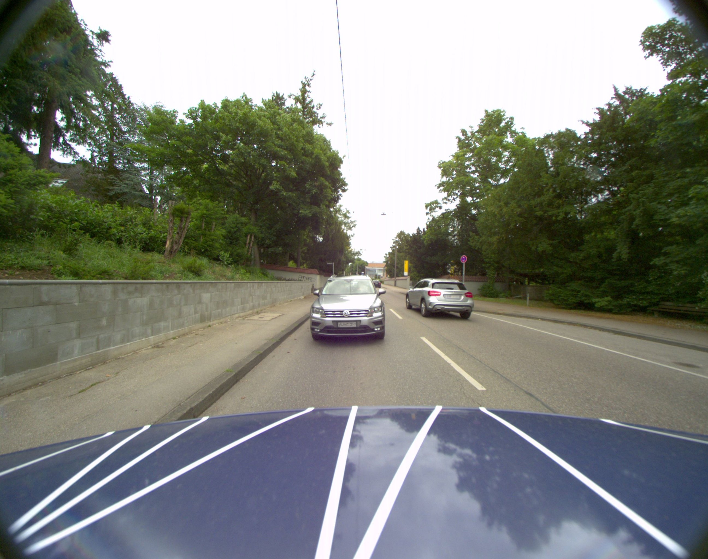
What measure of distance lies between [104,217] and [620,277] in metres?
20.9

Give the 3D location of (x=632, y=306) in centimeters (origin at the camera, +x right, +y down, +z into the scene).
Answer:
(1252, 108, 1124)

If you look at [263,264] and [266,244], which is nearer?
[266,244]

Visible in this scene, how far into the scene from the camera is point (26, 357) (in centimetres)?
294

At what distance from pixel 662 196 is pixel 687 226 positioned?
2.77 metres

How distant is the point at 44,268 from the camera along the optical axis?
15.9ft

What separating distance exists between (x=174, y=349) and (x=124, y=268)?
10.1ft

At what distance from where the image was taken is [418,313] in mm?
10839

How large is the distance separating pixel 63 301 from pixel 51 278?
217 centimetres

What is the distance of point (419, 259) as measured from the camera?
27.6 metres

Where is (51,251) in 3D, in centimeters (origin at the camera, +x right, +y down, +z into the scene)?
(-631, -64, 516)

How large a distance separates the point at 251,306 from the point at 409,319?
6025mm

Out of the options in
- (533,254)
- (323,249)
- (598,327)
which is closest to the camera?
(598,327)

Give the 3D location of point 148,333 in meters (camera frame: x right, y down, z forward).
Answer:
(-3.91, 0.97, 4.70)

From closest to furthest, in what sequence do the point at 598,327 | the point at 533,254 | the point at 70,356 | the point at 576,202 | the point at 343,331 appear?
the point at 70,356, the point at 343,331, the point at 598,327, the point at 576,202, the point at 533,254

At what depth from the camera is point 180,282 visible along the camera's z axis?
7.48 metres

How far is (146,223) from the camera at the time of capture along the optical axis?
918 centimetres

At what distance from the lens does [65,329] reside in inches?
132

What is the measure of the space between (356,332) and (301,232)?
56.0 ft

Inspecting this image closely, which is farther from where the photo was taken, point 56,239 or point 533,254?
point 533,254

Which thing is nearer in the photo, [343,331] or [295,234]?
[343,331]

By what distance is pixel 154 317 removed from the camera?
4822 millimetres

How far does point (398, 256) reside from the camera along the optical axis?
60.1m
